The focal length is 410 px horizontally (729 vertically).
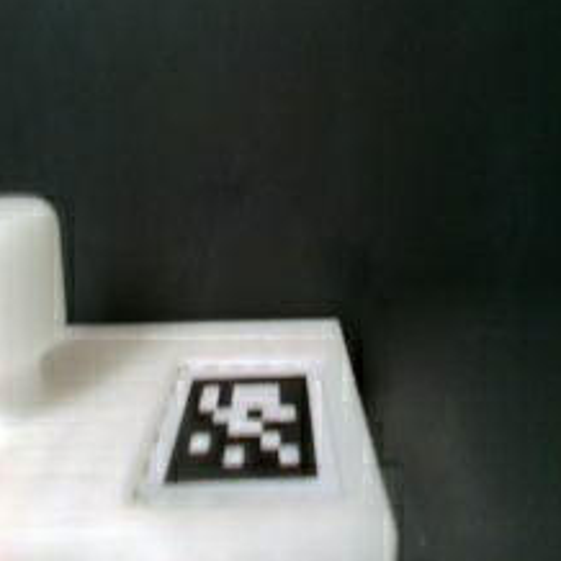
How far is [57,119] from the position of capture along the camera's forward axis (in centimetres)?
8.1

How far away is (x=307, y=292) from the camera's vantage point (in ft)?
0.29

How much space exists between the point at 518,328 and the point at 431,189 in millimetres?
27

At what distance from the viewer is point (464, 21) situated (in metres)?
0.08

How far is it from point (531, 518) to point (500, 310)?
3.1cm

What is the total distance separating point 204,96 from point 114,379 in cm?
3.5

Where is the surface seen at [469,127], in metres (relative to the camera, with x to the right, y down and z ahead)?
(0.038, -0.017, 0.081)

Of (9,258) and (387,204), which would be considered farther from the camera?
(387,204)

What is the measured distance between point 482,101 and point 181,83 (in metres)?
0.06

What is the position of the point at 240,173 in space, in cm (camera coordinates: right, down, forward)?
(-0.8, -1.2, 8.3)

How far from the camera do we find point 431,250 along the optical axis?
0.09m

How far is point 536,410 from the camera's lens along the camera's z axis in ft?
0.30

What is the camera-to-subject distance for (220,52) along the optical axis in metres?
0.08

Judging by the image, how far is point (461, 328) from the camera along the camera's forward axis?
0.289ft

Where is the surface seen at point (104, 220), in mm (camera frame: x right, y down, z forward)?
(-36, -7, 85)

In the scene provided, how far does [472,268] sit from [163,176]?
0.07 metres

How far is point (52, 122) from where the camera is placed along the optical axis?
0.08 m

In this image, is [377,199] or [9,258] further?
[377,199]

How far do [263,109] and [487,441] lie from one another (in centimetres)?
6.5

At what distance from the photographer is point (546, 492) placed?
95 mm
